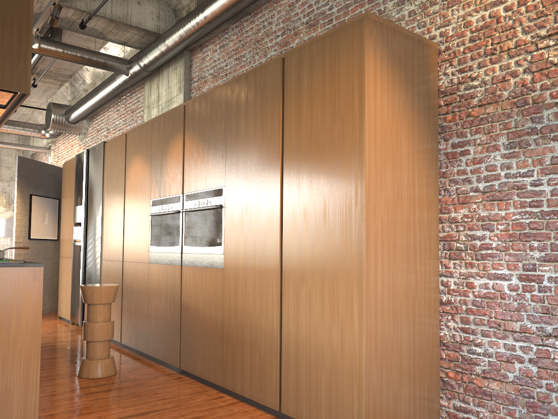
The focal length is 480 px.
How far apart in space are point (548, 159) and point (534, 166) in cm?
10

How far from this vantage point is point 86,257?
26.1 ft

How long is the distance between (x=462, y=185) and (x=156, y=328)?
152 inches

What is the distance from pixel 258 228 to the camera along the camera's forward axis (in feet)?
13.9

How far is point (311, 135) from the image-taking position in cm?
372

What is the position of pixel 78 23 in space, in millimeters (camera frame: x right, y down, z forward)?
(-2937, -2958, 7084)

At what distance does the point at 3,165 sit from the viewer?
15.6 metres

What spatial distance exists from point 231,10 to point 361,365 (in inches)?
174

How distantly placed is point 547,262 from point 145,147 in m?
4.81

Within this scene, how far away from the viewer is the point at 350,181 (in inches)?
133

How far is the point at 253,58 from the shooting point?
599 centimetres

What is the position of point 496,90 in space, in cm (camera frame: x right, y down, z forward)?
(158, -98, 351)

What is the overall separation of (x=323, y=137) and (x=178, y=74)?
452 centimetres

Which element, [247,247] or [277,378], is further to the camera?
[247,247]

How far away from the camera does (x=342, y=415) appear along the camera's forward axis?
11.0 feet

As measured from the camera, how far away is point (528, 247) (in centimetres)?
329

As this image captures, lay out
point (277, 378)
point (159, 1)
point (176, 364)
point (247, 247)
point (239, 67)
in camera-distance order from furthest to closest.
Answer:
point (159, 1)
point (239, 67)
point (176, 364)
point (247, 247)
point (277, 378)

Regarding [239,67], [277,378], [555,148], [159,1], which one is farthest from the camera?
[159,1]

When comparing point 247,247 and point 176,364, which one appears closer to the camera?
point 247,247

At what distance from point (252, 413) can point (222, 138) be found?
2.56 metres

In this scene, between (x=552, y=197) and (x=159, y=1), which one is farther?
(x=159, y=1)

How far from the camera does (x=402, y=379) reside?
345cm

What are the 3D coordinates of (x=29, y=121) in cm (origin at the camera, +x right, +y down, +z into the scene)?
(-770, -317, 1488)
